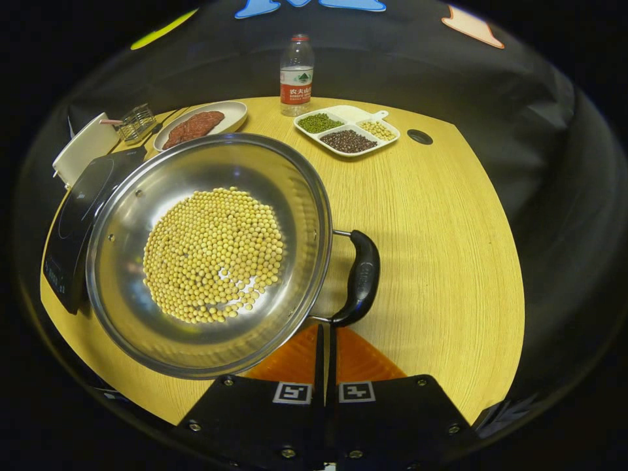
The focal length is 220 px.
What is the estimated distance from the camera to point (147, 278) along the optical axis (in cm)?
18.9

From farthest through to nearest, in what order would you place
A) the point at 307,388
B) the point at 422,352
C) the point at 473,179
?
the point at 473,179, the point at 422,352, the point at 307,388

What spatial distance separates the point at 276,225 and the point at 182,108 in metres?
0.62

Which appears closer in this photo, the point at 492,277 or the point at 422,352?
the point at 422,352

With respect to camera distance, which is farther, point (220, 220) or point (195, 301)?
point (220, 220)

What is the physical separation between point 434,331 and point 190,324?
0.26 meters

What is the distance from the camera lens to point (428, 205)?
25.8cm

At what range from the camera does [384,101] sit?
1.344ft

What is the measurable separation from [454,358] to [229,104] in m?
0.65

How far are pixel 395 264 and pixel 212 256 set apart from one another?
0.20 metres

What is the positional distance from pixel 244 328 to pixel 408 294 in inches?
6.67

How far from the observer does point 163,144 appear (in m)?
0.32

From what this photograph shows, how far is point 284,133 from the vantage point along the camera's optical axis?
1.117ft

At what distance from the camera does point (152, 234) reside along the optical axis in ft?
0.71

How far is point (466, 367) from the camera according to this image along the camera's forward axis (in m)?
0.15

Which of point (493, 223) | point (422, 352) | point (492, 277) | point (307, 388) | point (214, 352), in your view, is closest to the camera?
point (307, 388)

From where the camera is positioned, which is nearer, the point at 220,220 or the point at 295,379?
the point at 295,379

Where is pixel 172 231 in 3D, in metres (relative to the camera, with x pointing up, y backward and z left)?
(0.007, -0.220, 0.178)

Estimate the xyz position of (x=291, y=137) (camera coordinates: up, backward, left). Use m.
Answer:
(0.195, -0.332, 0.041)

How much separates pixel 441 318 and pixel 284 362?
18.3cm

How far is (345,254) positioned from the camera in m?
0.22

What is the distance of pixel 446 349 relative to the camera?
162 mm

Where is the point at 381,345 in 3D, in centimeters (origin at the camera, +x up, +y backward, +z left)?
(-12.2, -17.2, -6.4)
